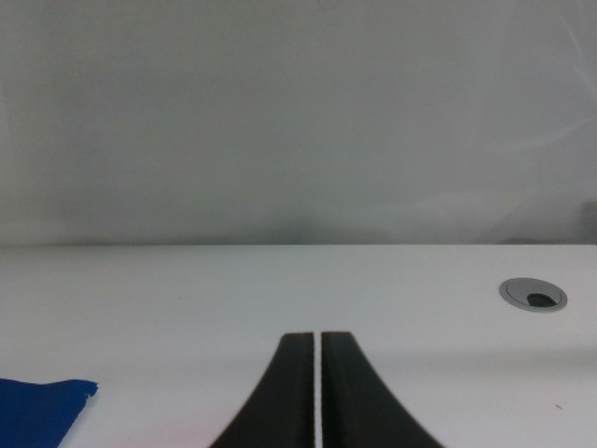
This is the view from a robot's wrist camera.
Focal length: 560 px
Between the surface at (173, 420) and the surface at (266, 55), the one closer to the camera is the surface at (173, 420).
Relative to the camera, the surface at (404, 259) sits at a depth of 0.564 meters.
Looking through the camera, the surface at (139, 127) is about 0.550 meters away.
